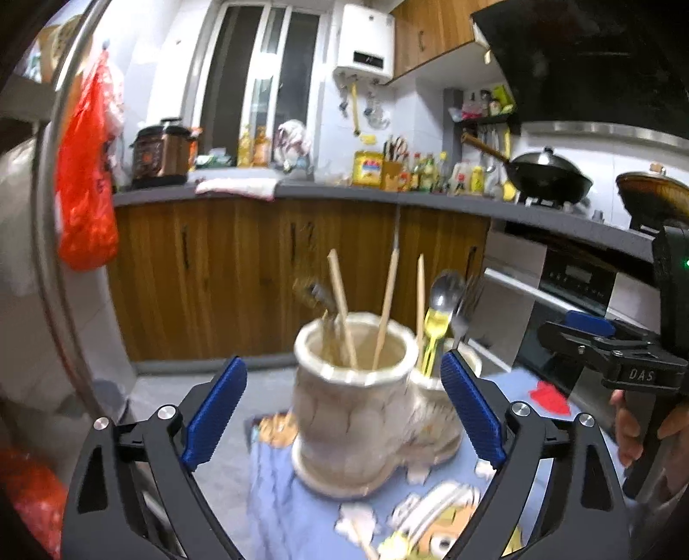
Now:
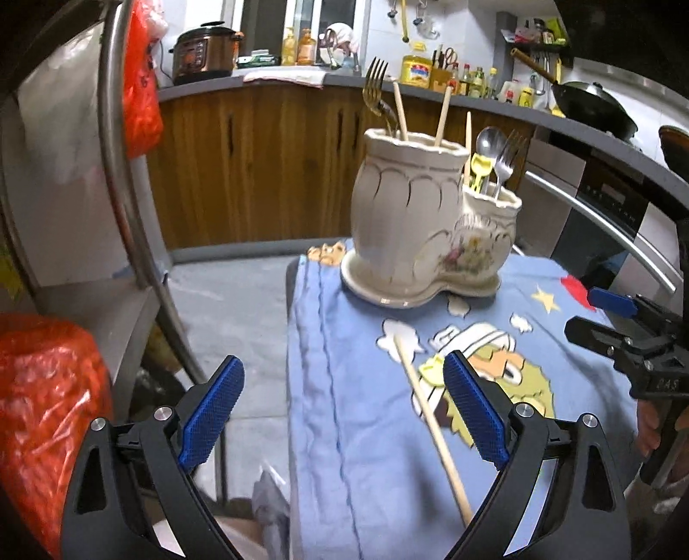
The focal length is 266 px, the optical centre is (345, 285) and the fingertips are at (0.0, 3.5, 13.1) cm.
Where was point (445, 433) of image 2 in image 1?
out of view
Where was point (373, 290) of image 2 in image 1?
[326, 481]
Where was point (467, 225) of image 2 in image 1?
[419, 420]
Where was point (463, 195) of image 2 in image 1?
[414, 388]
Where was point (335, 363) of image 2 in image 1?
[295, 552]
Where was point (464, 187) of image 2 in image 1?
[415, 376]
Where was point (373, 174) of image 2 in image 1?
[308, 399]
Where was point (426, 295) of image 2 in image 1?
[382, 476]
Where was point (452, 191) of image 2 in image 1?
[397, 406]
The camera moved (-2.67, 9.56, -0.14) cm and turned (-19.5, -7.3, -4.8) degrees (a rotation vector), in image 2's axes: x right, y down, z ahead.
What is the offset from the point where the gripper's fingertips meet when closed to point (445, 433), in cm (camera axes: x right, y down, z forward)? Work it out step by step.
Same point in image 1: out of view, so can't triangulate
Estimated depth ≈ 15.7 cm
Right of the camera ≈ 7.1 cm
Down from the camera ≈ 10.5 cm
From the fingertips = (right, down, depth) - fingertips = (7.1, 10.5, 15.7) - (0.0, 3.5, 13.1) = (7.1, 7.0, 2.6) cm
Between the fingers? no
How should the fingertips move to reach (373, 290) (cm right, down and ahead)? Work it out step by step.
Same point in image 1: (326, 481)
Lens distortion: too large to triangulate
Estimated depth ≈ 23.7 cm
Right of the camera = (x - centre x) · depth / focal length = (373 - 345) · 23.7 / 266 = 2.5 cm
Down from the camera = (y - centre y) · depth / focal length = (290 - 285) · 23.7 / 266 = 0.4 cm
From the fingertips = (right, down, depth) - fingertips = (2.5, 0.4, 23.7) - (0.0, 3.5, 13.1) = (2.5, -3.1, 10.6) cm
Between the fingers? no
